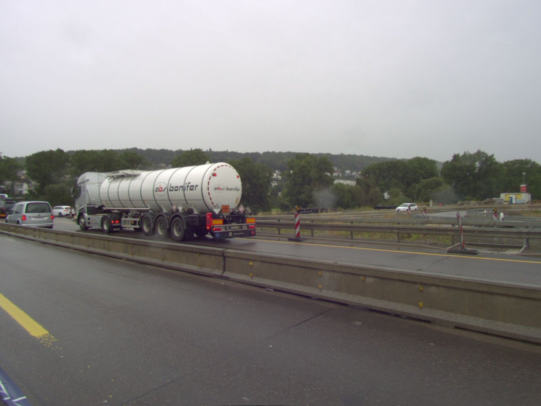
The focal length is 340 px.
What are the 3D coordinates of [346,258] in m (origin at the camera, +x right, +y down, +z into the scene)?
(2.11, 1.52, 9.53)

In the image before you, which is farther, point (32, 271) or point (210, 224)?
point (210, 224)

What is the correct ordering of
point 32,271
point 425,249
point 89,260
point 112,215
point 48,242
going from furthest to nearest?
point 112,215 → point 48,242 → point 425,249 → point 89,260 → point 32,271

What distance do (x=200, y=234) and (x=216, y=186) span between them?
2.08 metres

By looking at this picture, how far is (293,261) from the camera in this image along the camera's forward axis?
14.9 m

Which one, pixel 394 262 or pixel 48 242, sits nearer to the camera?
pixel 394 262

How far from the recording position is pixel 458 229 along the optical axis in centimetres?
1227

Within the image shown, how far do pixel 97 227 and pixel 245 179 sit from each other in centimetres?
1103

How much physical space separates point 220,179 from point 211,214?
1.83 m

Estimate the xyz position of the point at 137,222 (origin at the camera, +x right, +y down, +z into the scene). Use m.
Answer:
(-6.76, 0.96, 16.93)

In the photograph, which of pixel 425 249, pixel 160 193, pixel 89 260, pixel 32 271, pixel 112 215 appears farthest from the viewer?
pixel 112 215

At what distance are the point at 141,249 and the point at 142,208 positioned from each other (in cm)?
925

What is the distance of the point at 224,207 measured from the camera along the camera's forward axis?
13332 mm

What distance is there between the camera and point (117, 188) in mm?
18381

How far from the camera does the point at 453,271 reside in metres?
12.2

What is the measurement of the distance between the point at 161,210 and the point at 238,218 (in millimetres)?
4906

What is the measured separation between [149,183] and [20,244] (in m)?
5.87

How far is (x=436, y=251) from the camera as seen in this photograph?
1122 centimetres

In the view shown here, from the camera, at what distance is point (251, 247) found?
12128mm

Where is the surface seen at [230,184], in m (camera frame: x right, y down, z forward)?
(-1.61, -0.72, 13.30)

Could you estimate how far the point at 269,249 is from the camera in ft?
38.1

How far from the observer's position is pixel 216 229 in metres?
15.2

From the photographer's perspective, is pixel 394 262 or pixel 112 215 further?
pixel 112 215
